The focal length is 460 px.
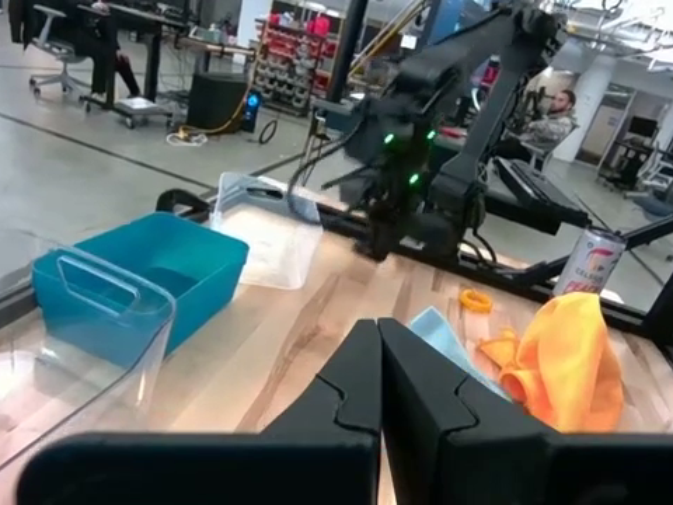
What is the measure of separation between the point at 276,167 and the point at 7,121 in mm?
2125

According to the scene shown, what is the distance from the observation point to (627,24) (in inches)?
169.70

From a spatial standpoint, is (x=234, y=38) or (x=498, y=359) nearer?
(x=498, y=359)

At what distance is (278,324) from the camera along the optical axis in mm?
503

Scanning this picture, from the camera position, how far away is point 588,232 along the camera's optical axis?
62.1cm

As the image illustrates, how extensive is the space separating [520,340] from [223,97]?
4.274 m

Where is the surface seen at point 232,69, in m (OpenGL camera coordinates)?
(-1.123, 1.962, -4.882)

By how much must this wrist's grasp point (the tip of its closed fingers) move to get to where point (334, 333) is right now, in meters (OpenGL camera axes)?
(-0.013, -0.072, -0.407)

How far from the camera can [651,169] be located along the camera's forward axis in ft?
14.719

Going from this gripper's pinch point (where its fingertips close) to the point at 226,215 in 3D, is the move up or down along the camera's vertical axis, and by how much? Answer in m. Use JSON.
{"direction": "up", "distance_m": 0.077}

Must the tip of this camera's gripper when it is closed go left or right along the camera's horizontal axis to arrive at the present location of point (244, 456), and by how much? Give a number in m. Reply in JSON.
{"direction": "left", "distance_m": 0.017}

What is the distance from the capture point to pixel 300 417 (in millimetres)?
62

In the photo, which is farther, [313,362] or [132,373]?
[313,362]

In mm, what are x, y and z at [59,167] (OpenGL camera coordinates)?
(-1824, 557, -2973)

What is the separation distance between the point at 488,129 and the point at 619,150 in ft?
15.623

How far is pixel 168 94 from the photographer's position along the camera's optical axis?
4608 millimetres

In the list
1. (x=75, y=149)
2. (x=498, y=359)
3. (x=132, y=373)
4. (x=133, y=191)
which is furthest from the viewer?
(x=75, y=149)

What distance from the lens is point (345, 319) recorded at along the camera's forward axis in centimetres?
55.1

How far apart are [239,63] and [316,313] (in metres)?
4.914

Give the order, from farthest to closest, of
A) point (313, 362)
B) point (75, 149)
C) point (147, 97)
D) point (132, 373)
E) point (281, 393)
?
point (147, 97) → point (75, 149) → point (313, 362) → point (281, 393) → point (132, 373)

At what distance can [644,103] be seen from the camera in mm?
4414

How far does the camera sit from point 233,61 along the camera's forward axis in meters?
4.847

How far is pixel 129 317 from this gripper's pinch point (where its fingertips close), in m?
0.285

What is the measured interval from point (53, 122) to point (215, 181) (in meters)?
1.574

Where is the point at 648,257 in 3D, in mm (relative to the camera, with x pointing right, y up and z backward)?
(2834, -46, -4097)

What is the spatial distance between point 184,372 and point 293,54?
498.9 cm

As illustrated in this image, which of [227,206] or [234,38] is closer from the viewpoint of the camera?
[227,206]
